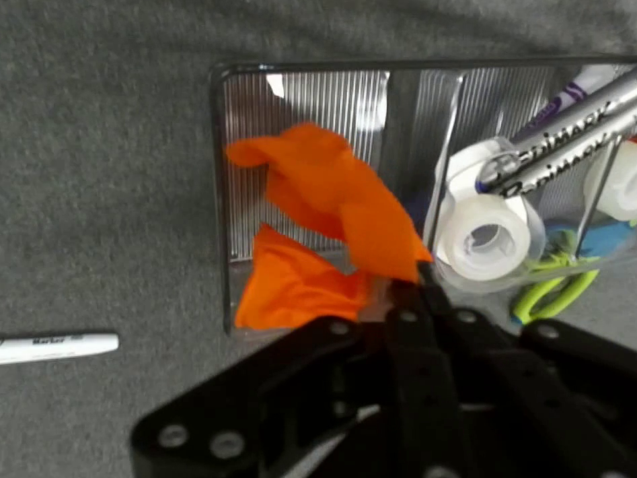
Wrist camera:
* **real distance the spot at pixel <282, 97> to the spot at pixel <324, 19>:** 4.1 centimeters
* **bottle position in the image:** not in view
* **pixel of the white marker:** <21, 352>
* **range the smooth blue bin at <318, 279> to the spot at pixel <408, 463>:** not in this picture
